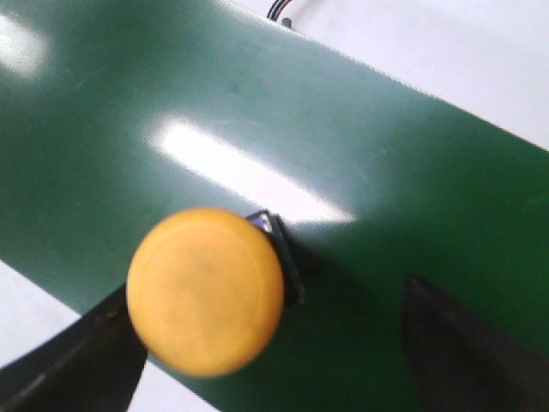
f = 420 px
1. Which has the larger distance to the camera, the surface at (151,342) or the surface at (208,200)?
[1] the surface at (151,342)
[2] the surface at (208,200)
[2]
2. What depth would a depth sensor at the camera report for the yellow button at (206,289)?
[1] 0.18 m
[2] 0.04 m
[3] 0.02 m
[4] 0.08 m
[4]
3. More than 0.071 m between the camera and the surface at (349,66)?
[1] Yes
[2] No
[1]
